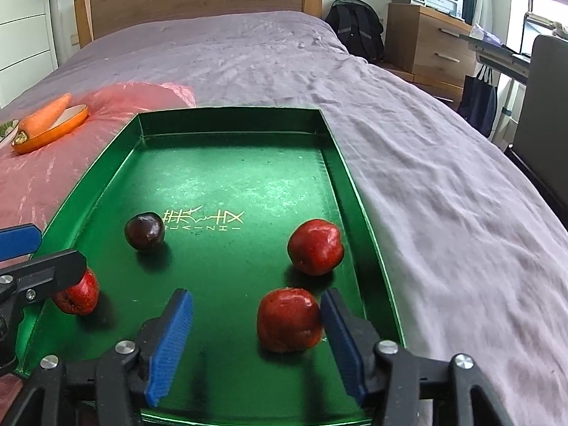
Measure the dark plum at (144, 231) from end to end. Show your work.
Actual size ≈ 2.7 cm
Opposite edges: (144, 212), (144, 253)
Size in pixels = 253 - 212 = 41 px
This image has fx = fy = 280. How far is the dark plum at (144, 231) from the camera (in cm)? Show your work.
Distance from the camera = focal length · actual size / size in pixels = 280 · 2.7 / 41 = 18.4 cm
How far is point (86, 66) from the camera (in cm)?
88.0
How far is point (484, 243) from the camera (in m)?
0.17
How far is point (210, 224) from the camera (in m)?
0.20
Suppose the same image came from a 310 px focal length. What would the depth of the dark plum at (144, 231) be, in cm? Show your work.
Distance from the camera = focal length · actual size / size in pixels = 310 · 2.7 / 41 = 20.4 cm
